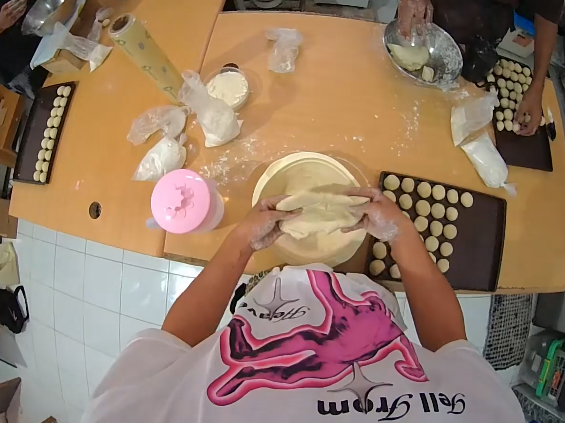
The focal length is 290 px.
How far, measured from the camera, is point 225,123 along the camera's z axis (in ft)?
1.988

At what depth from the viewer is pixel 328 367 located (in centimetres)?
25.3

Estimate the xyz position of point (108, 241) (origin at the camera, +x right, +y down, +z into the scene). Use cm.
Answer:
(-47.6, 8.6, 69.6)

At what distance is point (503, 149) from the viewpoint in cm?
59.9

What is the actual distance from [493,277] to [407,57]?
0.605 m

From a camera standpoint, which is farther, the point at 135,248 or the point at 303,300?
the point at 135,248

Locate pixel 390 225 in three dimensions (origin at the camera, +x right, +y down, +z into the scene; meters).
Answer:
(0.180, 0.024, 0.464)

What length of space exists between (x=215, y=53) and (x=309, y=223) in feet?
1.825

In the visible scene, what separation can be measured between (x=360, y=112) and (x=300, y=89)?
161mm

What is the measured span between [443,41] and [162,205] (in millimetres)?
822

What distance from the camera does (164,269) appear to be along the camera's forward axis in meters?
1.384

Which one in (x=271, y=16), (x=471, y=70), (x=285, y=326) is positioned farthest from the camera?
(x=271, y=16)

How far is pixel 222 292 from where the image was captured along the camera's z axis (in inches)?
17.96

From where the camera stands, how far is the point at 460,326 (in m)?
0.352

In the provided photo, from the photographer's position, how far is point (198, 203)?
51.0 centimetres

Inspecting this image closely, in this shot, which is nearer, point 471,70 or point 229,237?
point 229,237

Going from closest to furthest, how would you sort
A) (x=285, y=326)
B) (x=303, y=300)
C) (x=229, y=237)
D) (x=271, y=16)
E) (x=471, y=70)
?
(x=285, y=326) → (x=303, y=300) → (x=229, y=237) → (x=471, y=70) → (x=271, y=16)

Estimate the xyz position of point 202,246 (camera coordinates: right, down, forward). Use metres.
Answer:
(-0.177, 0.079, 0.630)

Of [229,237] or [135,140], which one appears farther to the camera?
[135,140]

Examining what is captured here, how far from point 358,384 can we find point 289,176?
1.597 feet

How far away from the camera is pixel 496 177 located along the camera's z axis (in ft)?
1.900

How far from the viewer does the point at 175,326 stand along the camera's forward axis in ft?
1.293

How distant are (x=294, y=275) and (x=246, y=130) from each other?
398 millimetres
